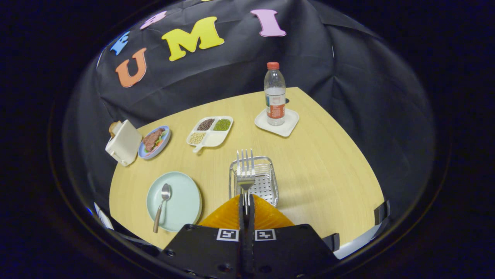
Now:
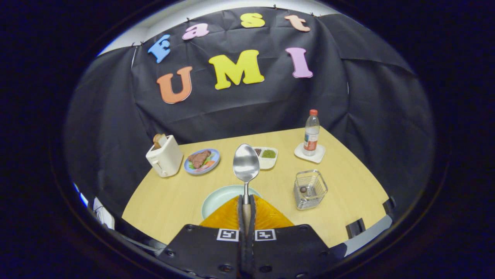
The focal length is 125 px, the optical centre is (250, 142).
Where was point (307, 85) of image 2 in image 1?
[280, 44]
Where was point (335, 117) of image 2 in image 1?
[317, 79]
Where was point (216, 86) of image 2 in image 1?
[170, 59]
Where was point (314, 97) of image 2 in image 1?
[289, 56]
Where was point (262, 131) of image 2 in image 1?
[226, 97]
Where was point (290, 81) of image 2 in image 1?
[256, 40]
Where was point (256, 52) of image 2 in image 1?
[214, 18]
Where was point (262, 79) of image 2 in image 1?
[221, 41]
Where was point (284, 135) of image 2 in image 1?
[248, 99]
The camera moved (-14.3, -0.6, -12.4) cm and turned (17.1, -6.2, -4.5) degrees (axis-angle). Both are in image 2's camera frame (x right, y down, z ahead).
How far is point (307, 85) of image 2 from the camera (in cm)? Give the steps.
In image 1: (280, 44)
Lens distortion: too large to triangulate
Depth by eye ≈ 78.2 cm
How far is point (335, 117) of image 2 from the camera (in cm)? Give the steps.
In image 1: (317, 79)
Lens distortion: too large to triangulate
Depth by eye ≈ 85.3 cm
